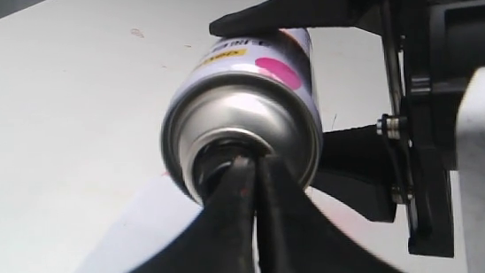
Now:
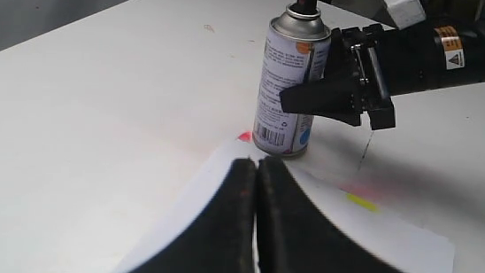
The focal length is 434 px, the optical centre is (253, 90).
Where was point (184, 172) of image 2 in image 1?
[92, 229]
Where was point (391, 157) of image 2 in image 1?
hidden
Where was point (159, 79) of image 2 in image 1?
[70, 101]
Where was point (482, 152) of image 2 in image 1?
hidden
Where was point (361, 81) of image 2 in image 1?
moved
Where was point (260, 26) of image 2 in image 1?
[198, 28]
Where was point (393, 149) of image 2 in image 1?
hidden
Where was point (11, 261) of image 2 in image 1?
out of view
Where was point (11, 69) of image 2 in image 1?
out of view
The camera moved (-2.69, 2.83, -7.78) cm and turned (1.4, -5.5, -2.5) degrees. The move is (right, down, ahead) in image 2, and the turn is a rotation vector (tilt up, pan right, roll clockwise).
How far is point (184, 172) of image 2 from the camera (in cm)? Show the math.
In image 1: (92, 229)
Lens distortion: small
Corrected for the turn = (92, 229) rotated by (-1.4, 5.5, 2.5) degrees = (131, 230)
Disparity in y = 230 - 172 = 58 px
Pixels from centre = 230 - 90 = 140 px
Depth = (focal length * move down - pixels from centre * move ahead) / disparity = (434 * 2.83 - 140 * (-7.78)) / 58 = (1228.22 - (-1089.2)) / 58 = 2317.42 / 58 = 40.0 cm
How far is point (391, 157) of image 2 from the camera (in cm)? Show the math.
In image 1: hidden, so can't triangulate
Depth by eye ≈ 49.1 cm
